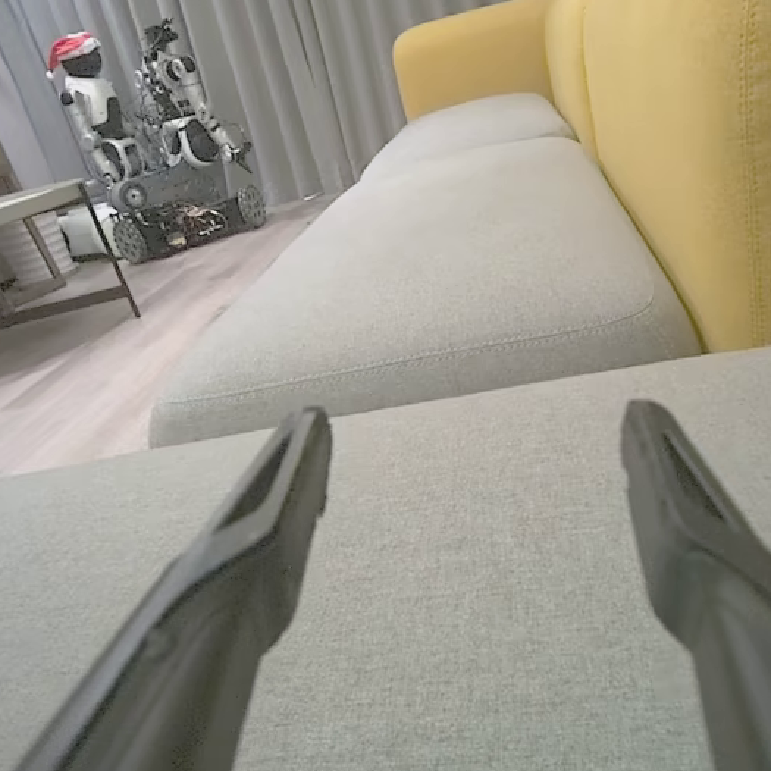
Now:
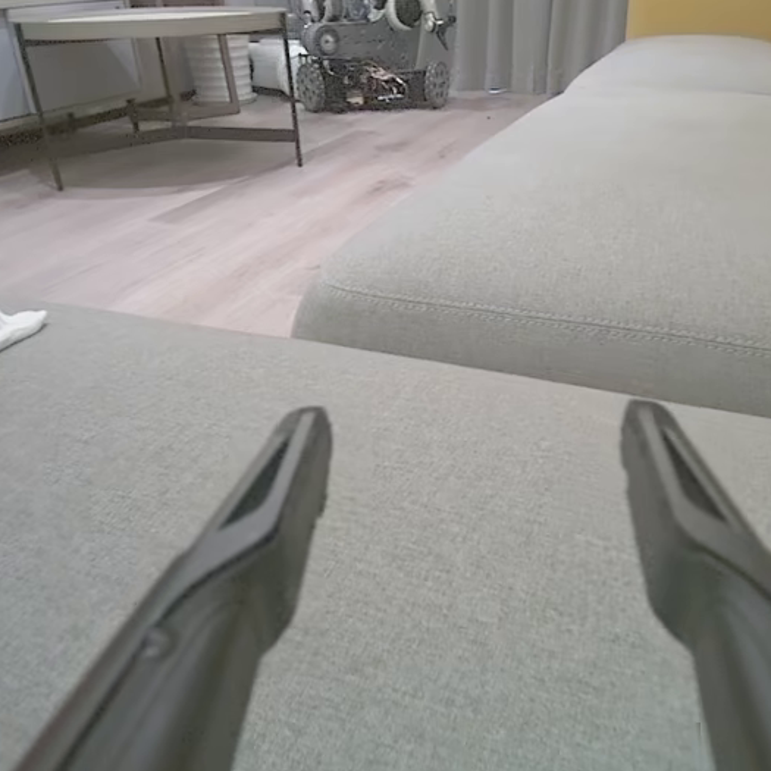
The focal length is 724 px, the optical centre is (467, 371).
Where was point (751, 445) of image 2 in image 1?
[489, 404]
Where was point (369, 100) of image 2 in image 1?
[191, 238]
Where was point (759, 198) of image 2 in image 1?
[510, 227]
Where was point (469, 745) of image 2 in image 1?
[287, 638]
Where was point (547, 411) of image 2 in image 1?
[342, 431]
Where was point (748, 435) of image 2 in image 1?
[490, 398]
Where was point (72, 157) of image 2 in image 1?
out of view
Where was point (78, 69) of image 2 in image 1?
out of view
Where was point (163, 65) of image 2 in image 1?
out of view
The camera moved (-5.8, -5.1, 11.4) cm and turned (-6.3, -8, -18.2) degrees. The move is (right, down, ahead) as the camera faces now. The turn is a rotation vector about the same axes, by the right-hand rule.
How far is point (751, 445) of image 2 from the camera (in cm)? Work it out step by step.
Same point in image 1: (489, 404)
Lens distortion: small
Without the rotation = (489, 404) rotated by (6.3, 8, 18.2) degrees = (591, 347)
Shift in x = 591 − 751 = -160 px
Pixels from centre = 591 − 467 = 124 px
Depth = (focal length × move right − pixels from centre × move ahead) ÷ shift = (724 × (-5.8) − 124 × 11.4) ÷ (-160) = (-4199.2 − 1413.6) ÷ (-160) = -5612.8 ÷ (-160) = 35.1 cm
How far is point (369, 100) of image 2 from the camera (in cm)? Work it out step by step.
Same point in image 1: (191, 238)
Lens distortion: small
Without the rotation = (191, 238) rotated by (6.3, 8, 18.2) degrees = (360, 97)
Shift in x = 360 − 369 = -9 px, too small to triangulate
Estimated depth ≈ 325.9 cm
